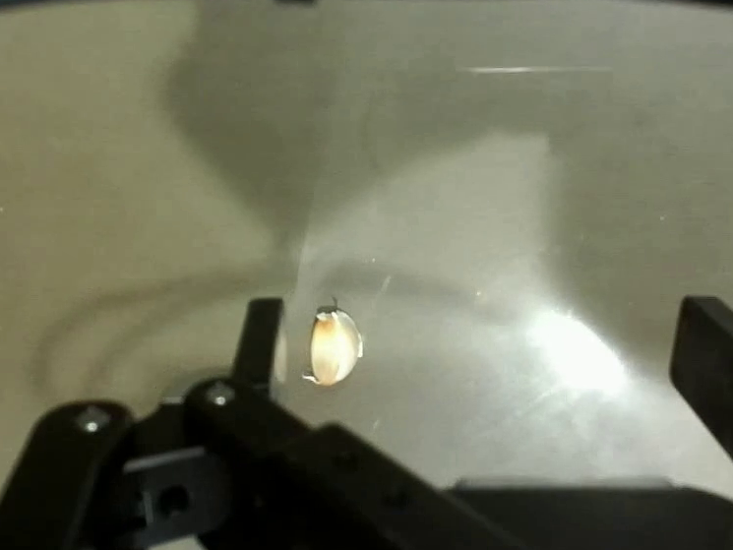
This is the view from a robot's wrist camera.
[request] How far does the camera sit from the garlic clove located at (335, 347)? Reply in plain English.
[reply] The distance between the lens and the garlic clove located at (335, 347) is 0.291 metres.
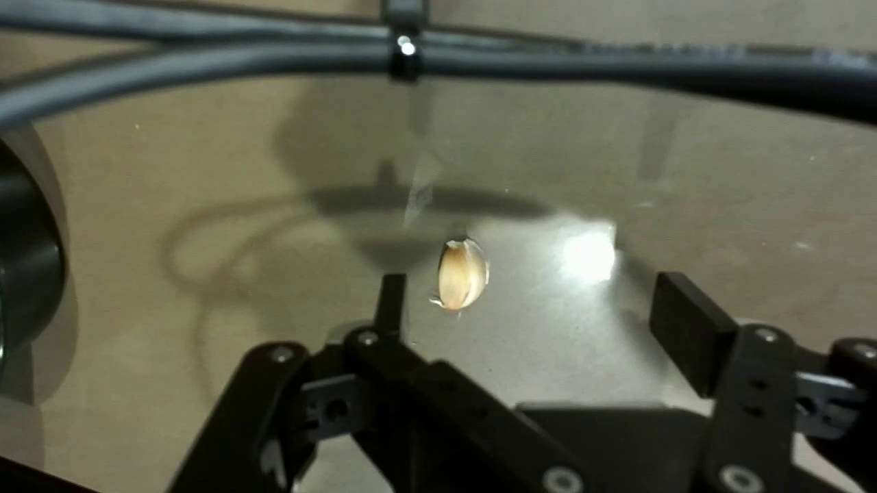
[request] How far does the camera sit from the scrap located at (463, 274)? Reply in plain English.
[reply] The distance between the lens and the scrap located at (463, 274) is 0.208 metres.
